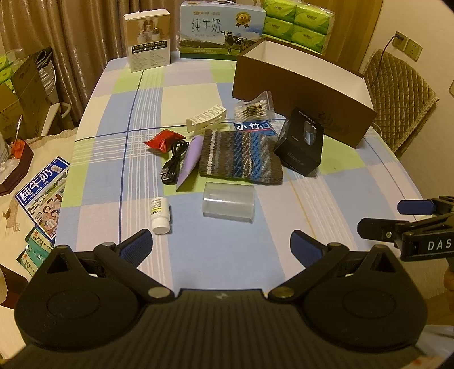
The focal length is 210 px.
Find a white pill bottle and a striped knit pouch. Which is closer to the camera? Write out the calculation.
White pill bottle: at (159, 213), depth ≈ 28.0 cm
Striped knit pouch: at (246, 155), depth ≈ 35.4 cm
Depths: 28.0 < 35.4
Closer to the camera: white pill bottle
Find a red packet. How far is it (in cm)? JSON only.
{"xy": [163, 141], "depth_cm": 36.5}
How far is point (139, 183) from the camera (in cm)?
33.9
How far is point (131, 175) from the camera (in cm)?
34.7
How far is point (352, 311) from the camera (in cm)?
4.5
